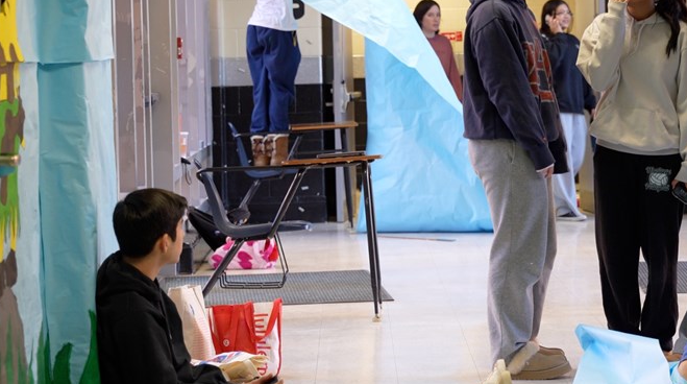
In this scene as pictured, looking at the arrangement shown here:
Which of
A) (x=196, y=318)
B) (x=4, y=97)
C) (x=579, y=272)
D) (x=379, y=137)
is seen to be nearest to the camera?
(x=4, y=97)

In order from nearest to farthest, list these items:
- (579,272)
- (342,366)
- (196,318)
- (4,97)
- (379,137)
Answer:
(4,97) → (196,318) → (342,366) → (579,272) → (379,137)

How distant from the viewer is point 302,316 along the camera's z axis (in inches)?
266

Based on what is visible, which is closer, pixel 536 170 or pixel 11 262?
pixel 11 262

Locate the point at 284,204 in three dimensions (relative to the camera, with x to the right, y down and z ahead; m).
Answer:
(-0.26, 0.05, 6.90)

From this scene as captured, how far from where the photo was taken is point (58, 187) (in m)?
4.14

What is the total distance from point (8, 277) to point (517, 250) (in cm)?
201

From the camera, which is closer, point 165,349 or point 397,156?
point 165,349

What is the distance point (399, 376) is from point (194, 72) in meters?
5.15

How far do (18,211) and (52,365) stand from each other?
1.74ft

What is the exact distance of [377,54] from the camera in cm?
987

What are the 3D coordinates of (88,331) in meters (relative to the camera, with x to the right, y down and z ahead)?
(-0.68, 0.37, 4.19)

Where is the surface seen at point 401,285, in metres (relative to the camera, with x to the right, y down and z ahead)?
(0.29, 0.47, 7.63)

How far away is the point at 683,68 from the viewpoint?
5168 millimetres

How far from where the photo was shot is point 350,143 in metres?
10.8

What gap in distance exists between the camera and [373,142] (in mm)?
9926

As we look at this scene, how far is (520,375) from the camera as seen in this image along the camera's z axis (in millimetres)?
5210

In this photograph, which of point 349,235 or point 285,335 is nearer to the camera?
point 285,335

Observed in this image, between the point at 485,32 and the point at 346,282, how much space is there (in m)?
3.00

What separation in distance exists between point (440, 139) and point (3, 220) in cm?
644

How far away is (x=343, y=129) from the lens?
10.8 m

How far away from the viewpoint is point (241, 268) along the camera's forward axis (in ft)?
27.7

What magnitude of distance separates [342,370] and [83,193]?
1636 mm
